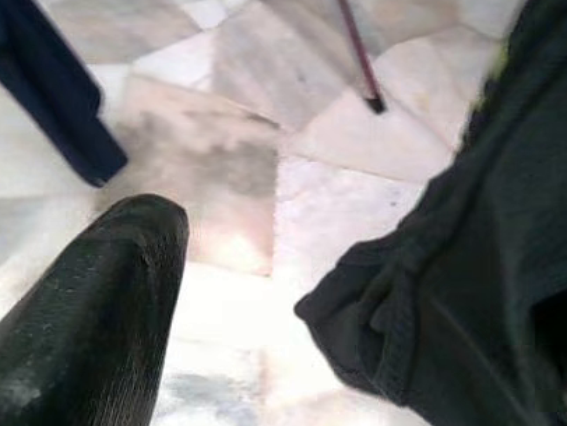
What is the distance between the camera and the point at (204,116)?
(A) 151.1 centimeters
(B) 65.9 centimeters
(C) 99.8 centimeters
(C) 99.8 centimeters
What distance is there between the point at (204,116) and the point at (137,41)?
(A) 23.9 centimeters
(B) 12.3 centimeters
(A) 23.9 centimeters
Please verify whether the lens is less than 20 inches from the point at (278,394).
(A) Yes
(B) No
(B) No
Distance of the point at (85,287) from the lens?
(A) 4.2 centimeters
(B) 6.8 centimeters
(B) 6.8 centimeters
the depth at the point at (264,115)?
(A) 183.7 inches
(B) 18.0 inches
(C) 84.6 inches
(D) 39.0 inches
(D) 39.0 inches
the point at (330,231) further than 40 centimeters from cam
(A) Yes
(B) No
(A) Yes
